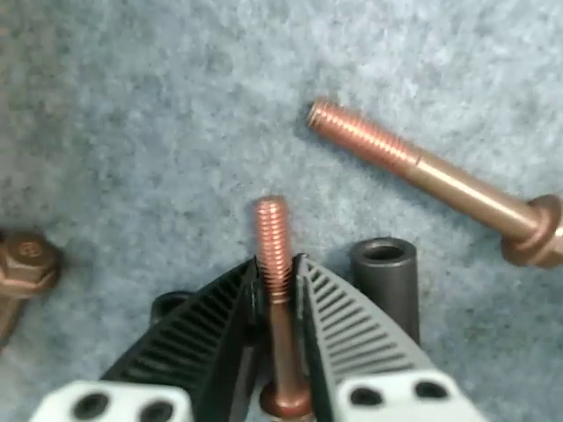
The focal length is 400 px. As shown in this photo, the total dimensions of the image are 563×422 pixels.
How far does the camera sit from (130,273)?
12.7 cm

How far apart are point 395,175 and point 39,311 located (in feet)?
0.405

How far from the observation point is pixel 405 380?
7.5cm

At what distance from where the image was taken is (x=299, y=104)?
10.6 cm

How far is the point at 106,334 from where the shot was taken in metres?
0.135

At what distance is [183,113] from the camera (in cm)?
10.8

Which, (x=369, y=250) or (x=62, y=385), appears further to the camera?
(x=62, y=385)

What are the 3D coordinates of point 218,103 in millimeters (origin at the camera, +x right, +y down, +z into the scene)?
(-17, -29, 107)

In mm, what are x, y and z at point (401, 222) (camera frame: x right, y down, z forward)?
(35, 3, 115)

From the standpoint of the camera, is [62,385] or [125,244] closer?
[125,244]

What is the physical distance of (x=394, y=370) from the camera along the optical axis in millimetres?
81

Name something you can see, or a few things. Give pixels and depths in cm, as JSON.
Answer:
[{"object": "copper bolt", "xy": [271, 224], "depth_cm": 11.0}]

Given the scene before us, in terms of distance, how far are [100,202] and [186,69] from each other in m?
0.048

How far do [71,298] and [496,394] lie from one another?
0.475 ft

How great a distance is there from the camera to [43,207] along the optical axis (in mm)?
121

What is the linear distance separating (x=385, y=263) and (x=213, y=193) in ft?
0.171

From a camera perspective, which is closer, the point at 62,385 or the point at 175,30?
the point at 175,30

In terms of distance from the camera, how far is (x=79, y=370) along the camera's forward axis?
5.56 inches
